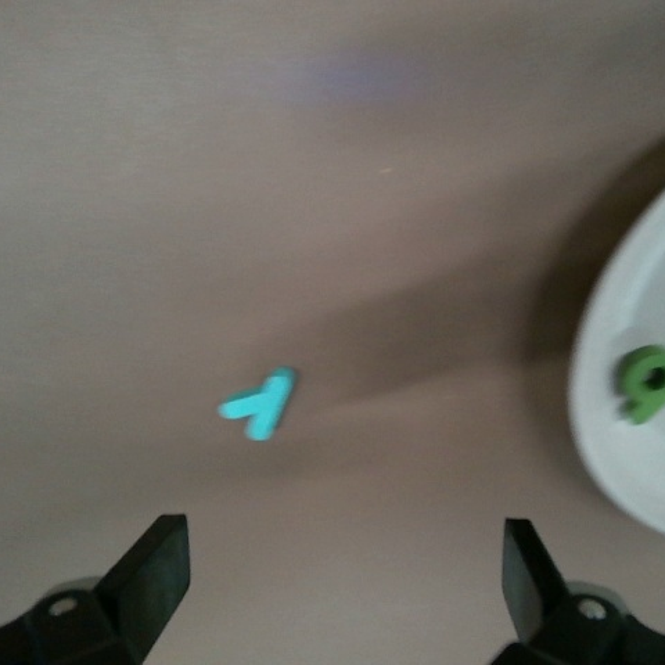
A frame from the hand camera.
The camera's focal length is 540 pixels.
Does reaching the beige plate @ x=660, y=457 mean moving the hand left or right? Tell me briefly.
To bring the tool in line with the beige plate @ x=660, y=457, nudge it right.
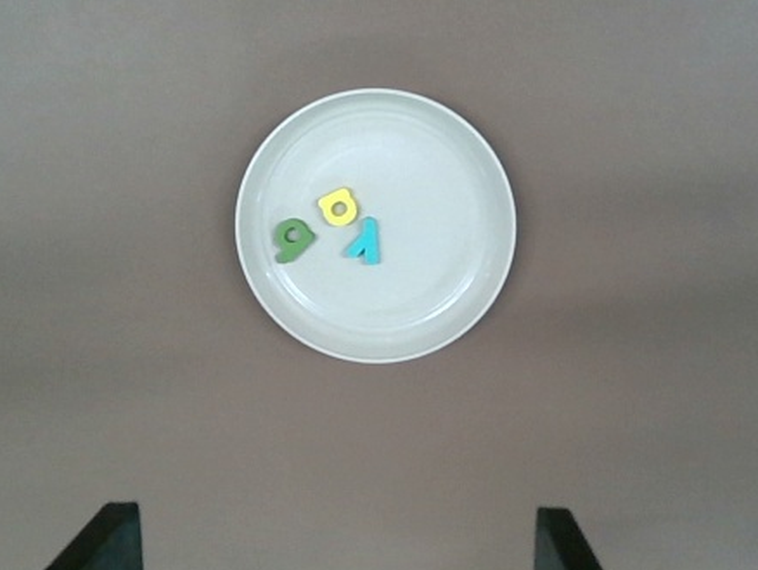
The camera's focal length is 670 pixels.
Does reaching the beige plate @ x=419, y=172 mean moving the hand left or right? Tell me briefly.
To bring the tool in line with the beige plate @ x=419, y=172, nudge it right.
